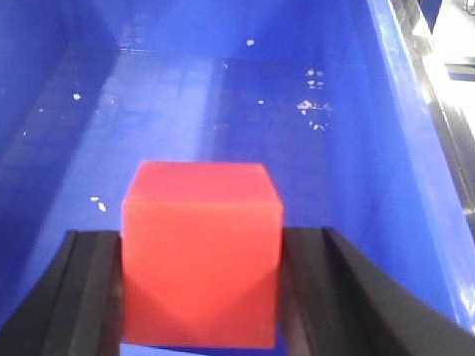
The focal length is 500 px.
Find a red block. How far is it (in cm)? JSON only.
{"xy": [204, 220], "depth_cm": 10.3}
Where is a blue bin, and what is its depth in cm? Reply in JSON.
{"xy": [97, 41], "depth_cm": 60.6}
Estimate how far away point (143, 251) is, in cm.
10.5
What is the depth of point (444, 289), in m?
0.205
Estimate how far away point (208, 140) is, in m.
0.497
